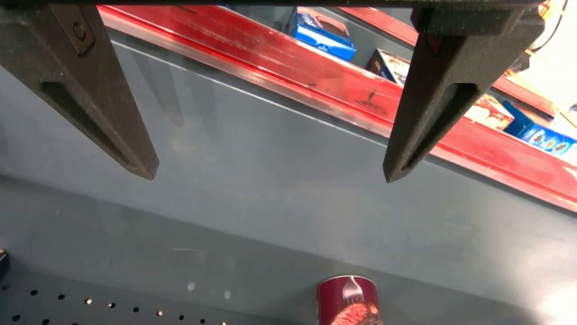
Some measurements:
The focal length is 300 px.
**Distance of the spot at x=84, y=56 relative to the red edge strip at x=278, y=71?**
0.107 m

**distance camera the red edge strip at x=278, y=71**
0.170 m

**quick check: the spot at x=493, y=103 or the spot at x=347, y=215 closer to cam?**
the spot at x=347, y=215

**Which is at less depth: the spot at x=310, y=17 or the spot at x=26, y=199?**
the spot at x=26, y=199

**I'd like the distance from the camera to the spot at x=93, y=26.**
0.082 m

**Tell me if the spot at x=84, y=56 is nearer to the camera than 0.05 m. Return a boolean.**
false

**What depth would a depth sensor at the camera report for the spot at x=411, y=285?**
0.302 m

